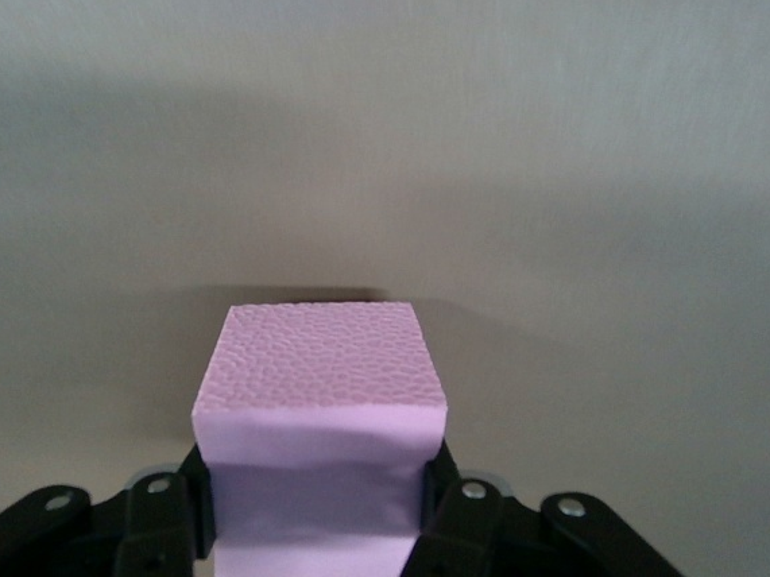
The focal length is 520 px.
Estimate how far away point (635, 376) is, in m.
0.20
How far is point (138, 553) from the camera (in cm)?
8.6
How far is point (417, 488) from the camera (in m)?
0.13
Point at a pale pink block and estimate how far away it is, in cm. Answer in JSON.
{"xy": [320, 411], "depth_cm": 11.5}
